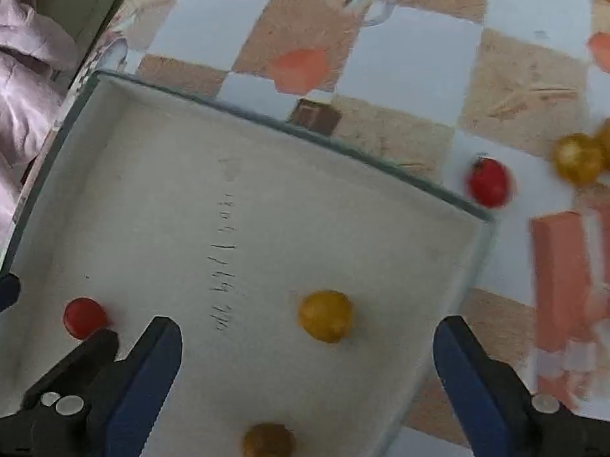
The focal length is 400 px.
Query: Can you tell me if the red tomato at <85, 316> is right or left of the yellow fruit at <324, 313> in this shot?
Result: left
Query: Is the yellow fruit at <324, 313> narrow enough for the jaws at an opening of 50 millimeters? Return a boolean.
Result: true
